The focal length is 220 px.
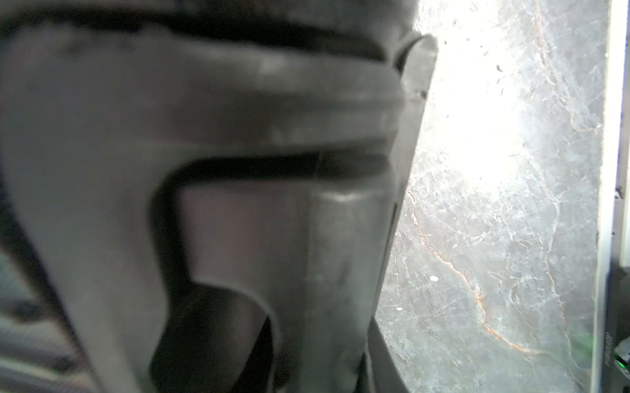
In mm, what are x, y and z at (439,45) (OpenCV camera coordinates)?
(107, -122, 190)

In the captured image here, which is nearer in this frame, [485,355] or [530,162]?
[530,162]

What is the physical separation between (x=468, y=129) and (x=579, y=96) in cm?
8.4

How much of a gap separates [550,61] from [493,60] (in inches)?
1.70

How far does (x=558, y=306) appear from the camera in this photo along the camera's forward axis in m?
0.252

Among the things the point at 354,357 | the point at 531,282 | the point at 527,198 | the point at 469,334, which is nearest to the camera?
the point at 354,357

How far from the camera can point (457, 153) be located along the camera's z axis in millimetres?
217

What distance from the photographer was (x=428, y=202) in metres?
0.237

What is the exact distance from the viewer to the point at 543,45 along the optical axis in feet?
0.585

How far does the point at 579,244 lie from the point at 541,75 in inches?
6.45

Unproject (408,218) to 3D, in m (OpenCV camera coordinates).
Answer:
(0.103, 0.022, 0.246)

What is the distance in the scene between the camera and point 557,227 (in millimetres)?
224

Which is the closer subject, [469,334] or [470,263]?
[470,263]

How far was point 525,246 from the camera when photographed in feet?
0.775

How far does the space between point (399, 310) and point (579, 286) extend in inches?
7.32

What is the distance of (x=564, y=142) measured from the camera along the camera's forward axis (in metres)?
0.199

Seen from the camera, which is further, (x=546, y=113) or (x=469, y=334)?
(x=469, y=334)

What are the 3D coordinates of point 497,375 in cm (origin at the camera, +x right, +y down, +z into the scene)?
(23.9, 21.9, 29.9)

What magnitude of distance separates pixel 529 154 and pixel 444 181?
0.074 metres

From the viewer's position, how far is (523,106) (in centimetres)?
19.5

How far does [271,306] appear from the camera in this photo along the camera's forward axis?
0.209 feet

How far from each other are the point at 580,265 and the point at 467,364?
173 millimetres

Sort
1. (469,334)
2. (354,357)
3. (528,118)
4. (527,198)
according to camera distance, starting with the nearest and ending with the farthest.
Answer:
(354,357) < (528,118) < (527,198) < (469,334)
